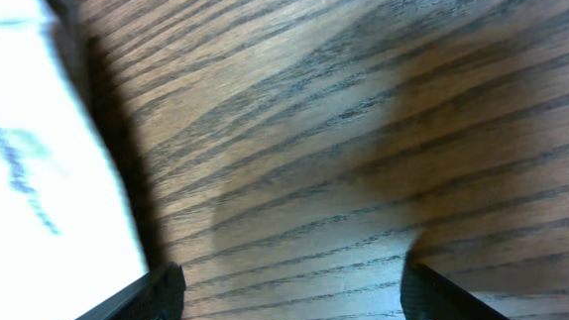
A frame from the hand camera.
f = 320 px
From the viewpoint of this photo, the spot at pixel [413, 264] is 95 millimetres away.
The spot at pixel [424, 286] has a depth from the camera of 80 millimetres.
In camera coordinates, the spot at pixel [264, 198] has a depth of 105 millimetres.
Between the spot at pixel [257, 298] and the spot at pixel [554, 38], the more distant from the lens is the spot at pixel [257, 298].
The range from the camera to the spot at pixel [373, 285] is 102 millimetres.
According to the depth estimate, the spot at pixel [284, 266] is 111 millimetres from the camera.
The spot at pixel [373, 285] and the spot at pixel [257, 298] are 44 millimetres apart.
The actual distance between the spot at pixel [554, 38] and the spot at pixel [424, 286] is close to 65 millimetres.
